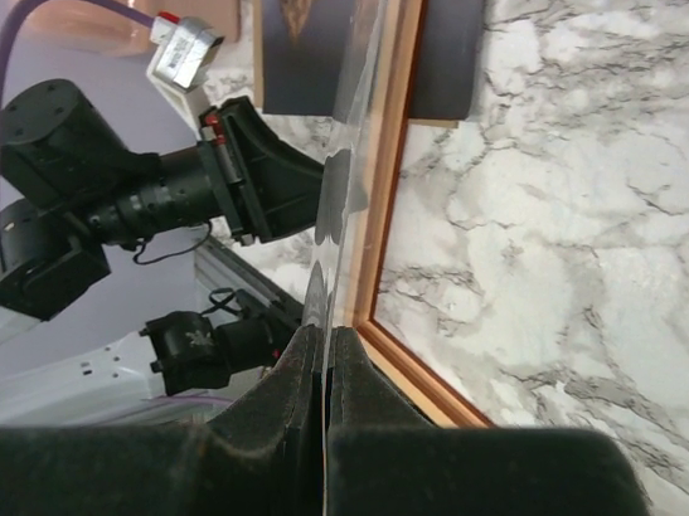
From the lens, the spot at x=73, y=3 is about 0.471 m away.
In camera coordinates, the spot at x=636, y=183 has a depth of 0.239 m.
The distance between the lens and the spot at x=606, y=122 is 0.247 m.
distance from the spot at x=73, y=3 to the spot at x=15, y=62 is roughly 0.227 m
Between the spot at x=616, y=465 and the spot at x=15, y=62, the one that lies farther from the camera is the spot at x=15, y=62.
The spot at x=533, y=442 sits 0.032 m from the camera.
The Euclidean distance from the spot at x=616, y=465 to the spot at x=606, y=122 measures 0.257 m.
